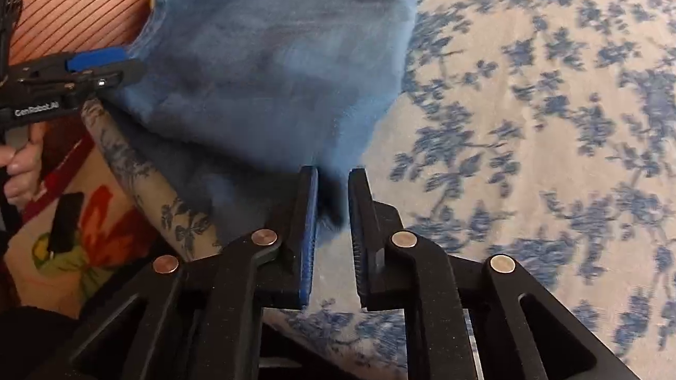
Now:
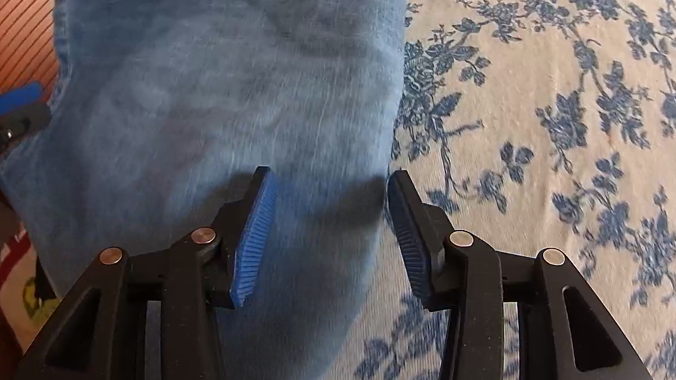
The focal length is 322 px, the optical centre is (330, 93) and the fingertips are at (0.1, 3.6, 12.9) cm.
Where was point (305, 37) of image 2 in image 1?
out of view
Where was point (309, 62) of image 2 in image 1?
[361, 5]
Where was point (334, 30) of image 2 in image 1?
out of view
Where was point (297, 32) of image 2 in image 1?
out of view
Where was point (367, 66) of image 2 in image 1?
[395, 7]
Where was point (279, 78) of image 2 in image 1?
[342, 12]
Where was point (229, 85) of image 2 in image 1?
[310, 15]
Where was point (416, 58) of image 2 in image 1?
[423, 20]
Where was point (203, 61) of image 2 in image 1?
[288, 6]
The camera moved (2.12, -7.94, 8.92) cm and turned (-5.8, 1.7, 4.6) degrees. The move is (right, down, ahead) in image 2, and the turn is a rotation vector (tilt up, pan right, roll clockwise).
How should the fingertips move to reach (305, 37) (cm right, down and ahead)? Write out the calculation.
In image 1: out of view, so can't triangulate
Estimated depth ≈ 15.2 cm
Right of the camera = (x − centre x) × depth ÷ focal length = (305 − 330) × 15.2 ÷ 322 = -1.2 cm
Down from the camera = (y − centre y) × depth ÷ focal length = (37 − 93) × 15.2 ÷ 322 = -2.6 cm
From the fingertips = (right, down, depth) − fingertips = (-1.2, -2.6, 15.2) − (0.1, 3.6, 12.9) = (-1.3, -6.2, 2.3) cm
Between the fingers? no
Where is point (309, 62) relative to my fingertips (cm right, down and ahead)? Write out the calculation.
In image 1: (361, 5)
Lens distortion: small
Corrected for the turn = (361, 5) rotated by (5.8, -1.7, -4.6) degrees = (344, -33)
Disparity in y = -33 − 62 = -95 px
Pixels from centre = -33 − 93 = -126 px
Depth = (focal length × move down − pixels from centre × move ahead) ÷ disparity = (322 × (-7.94) − (-126) × 8.92) ÷ (-95) = (-2556.68 − (-1123.92)) ÷ (-95) = -1432.76 ÷ (-95) = 15.1 cm
Right of the camera = (x − centre x) × depth ÷ focal length = (309 − 330) × 15.1 ÷ 322 = -1.0 cm
Down from the camera = (y − centre y) × depth ÷ focal length = (62 − 93) × 15.1 ÷ 322 = -1.5 cm
From the fingertips = (right, down, depth) − fingertips = (-1.0, -1.5, 15.1) − (0.1, 3.6, 12.9) = (-1.1, -5.1, 2.2) cm
Between the fingers? no
